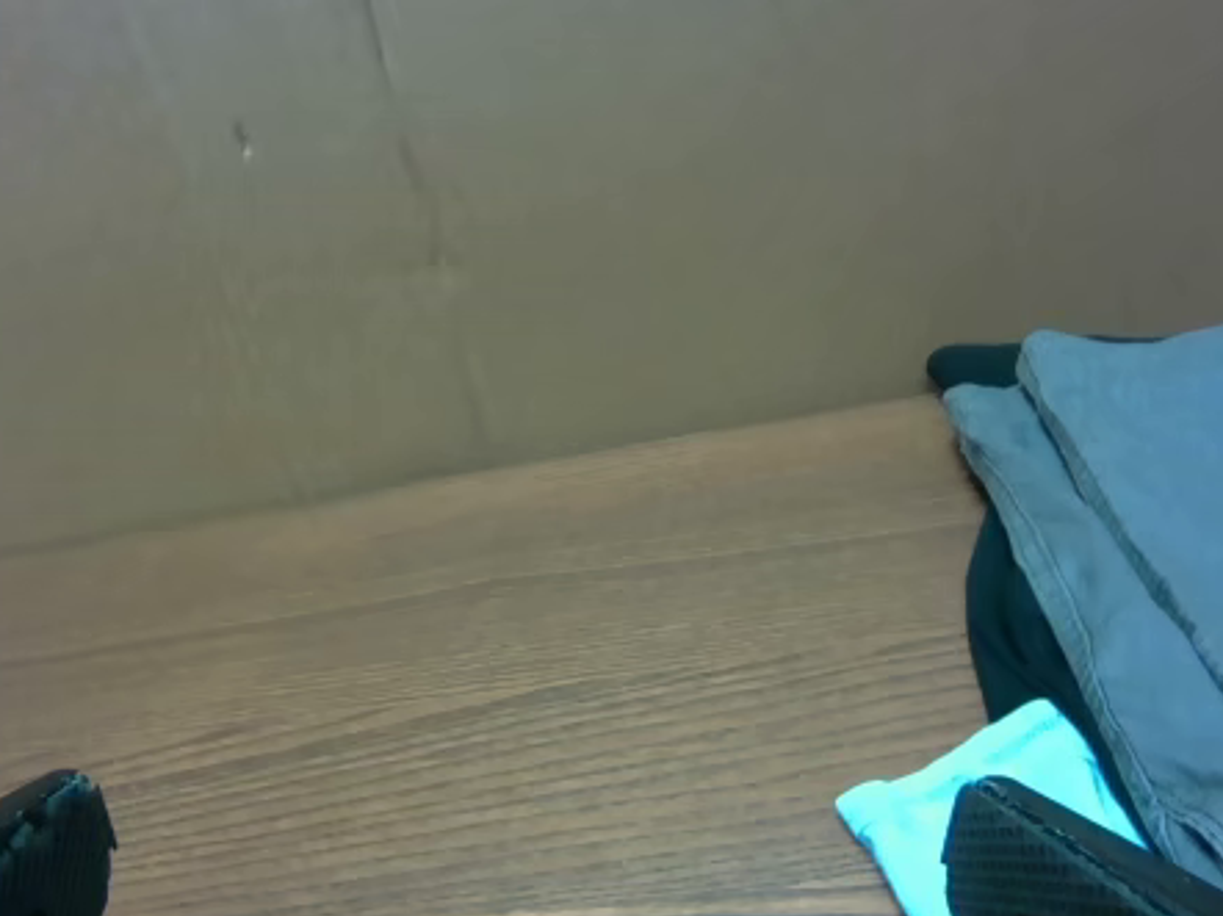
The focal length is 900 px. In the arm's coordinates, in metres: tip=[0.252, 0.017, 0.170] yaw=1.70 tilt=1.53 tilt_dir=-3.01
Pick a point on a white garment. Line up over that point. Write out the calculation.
White garment: pixel (1027, 748)
Spot straight below the gripper: below the picture
Error right in the picture ≈ 0.136 m
Error up in the picture ≈ 0.165 m
Picture right, in the arm's axes = (cos(yaw), sin(yaw)) = (cos(1.70), sin(1.70)) = (-0.129, 0.992)
Picture up, in the arm's axes = (-sin(yaw), cos(yaw)) = (-0.992, -0.129)
Move = error right · picture right + error up · picture up = 0.136 · (-0.129, 0.992) + 0.165 · (-0.992, -0.129) = (-0.181, 0.114) m
New position = tip + move = (0.252, 0.017) + (-0.181, 0.114) = (0.071, 0.131) m
Length of the move = √((-0.181)² + 0.114²) = 0.214 m
Lined up already (within 0.02 m)? 0.214 ≥ 0.02, so no
